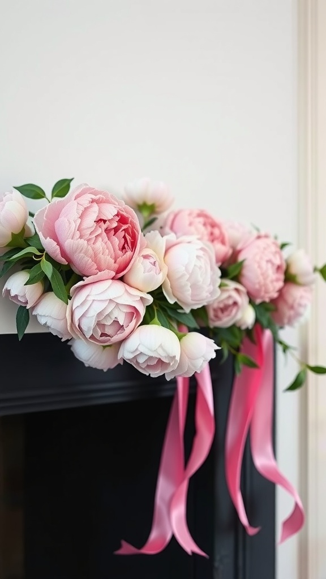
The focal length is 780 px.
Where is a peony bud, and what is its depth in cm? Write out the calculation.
Position in the image: (151, 350)
Edges: (120, 346), (180, 353)
Span in the image = √((180 - 120)² + (353 - 346)²) = 60 px
Actual span ≈ 6.6 cm
Distance = focal length · actual span / span in the image = 780 · 6.6 / 60 = 85.8 cm
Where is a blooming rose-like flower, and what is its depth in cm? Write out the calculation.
Position in the image: (90, 232)
Edges: (37, 214), (138, 249)
Span in the image = √((138 - 37)² + (249 - 214)²) = 107 px
Actual span ≈ 11.9 cm
Distance = focal length · actual span / span in the image = 780 · 11.9 / 107 = 86.7 cm
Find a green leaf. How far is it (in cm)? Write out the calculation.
Position in the image: (59, 286)
Edges: (50, 264), (65, 303)
Span in the image = √((65 - 50)² + (303 - 264)²) = 42 px
Actual span ≈ 4.5 cm
Distance = focal length · actual span / span in the image = 780 · 4.5 / 42 = 83.6 cm
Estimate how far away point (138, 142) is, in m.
1.100
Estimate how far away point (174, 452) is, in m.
1.148
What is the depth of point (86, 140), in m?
1.047
